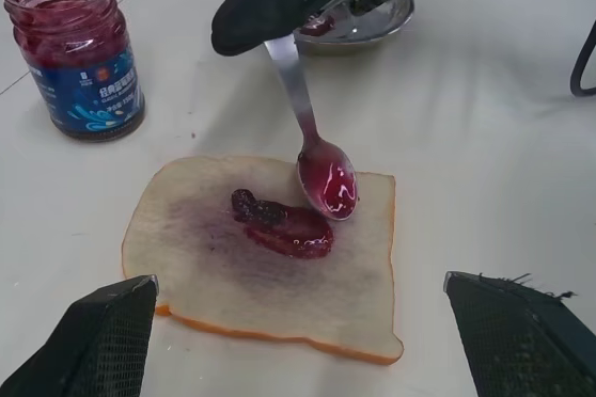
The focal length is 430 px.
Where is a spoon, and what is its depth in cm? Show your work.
Location: (313, 130)
Endpoints: (272, 40), (344, 219)
Size in pixels = √((344 − 272)² + (219 − 40)²) = 193 px
Actual size ≈ 8.6 cm
Distance from the camera = focal length × actual size / size in pixels = 430 × 8.6 / 193 = 19.2 cm
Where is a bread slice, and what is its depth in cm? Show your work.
Location: (268, 253)
Endpoints: (125, 233), (392, 270)
Size in pixels = √((392 − 125)² + (270 − 233)²) = 270 px
Actual size ≈ 13.3 cm
Distance from the camera = focal length × actual size / size in pixels = 430 × 13.3 / 270 = 21.2 cm
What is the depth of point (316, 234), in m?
0.211
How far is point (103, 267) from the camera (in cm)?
21.3
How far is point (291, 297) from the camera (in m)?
0.194
